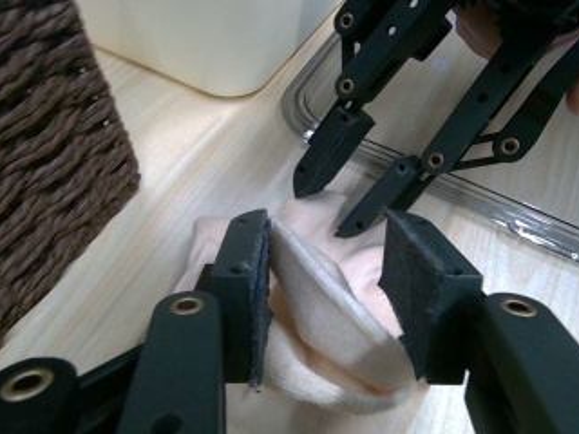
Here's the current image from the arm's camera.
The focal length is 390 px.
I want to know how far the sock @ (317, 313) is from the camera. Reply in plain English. The depth is 8.7 cm.
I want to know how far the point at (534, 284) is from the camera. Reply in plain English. The depth is 16.5 cm.
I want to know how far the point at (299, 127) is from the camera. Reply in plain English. The depth is 20.3 cm.
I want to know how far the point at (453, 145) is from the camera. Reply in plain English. The depth is 12.8 cm.
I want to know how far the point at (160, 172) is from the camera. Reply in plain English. The depth is 18.4 cm.
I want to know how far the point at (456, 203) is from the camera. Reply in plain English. The depth is 18.4 cm.
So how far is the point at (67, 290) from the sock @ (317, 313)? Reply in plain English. 11.2 cm or so.
